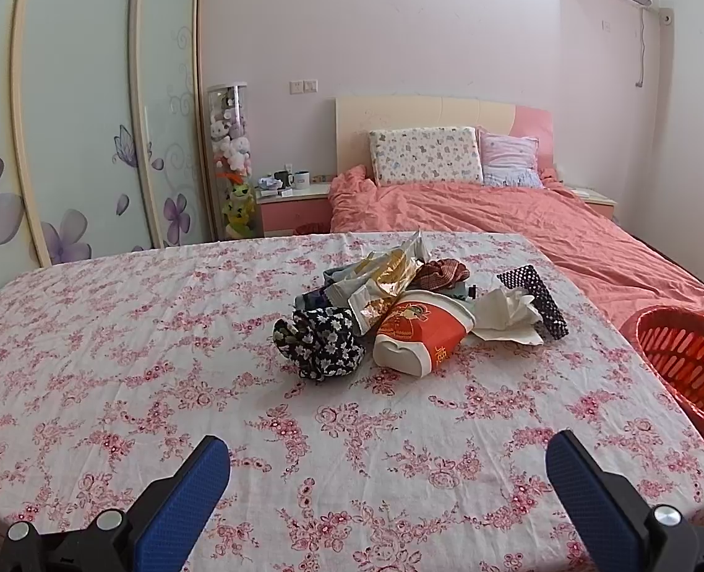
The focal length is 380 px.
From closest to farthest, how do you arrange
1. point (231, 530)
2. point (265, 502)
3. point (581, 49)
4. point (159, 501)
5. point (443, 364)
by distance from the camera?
point (159, 501) → point (231, 530) → point (265, 502) → point (443, 364) → point (581, 49)

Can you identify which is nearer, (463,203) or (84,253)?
(84,253)

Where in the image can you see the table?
(82, 371)

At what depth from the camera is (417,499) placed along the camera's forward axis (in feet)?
0.73

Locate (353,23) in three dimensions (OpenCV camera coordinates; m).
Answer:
(-0.036, -1.696, 2.041)

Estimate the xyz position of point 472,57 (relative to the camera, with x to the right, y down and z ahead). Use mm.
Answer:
(755, -1563, 2152)

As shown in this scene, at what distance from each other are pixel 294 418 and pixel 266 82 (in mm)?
2425

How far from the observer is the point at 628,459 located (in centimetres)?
22.2

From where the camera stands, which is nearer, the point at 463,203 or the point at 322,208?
the point at 463,203

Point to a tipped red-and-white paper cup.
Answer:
(422, 334)

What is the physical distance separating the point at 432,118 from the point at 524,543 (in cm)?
244.5

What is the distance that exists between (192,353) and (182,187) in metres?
1.97

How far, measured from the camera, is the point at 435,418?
28.7cm

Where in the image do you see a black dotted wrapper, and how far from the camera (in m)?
[540,297], 0.379 m

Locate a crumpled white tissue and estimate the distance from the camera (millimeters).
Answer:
(506, 316), 364 millimeters

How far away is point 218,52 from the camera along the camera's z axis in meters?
2.06

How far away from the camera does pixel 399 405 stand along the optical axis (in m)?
0.30

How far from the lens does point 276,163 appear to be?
2.42 metres

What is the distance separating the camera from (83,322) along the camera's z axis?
0.45m

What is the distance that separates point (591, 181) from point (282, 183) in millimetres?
2337

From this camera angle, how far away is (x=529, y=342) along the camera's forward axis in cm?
34.9
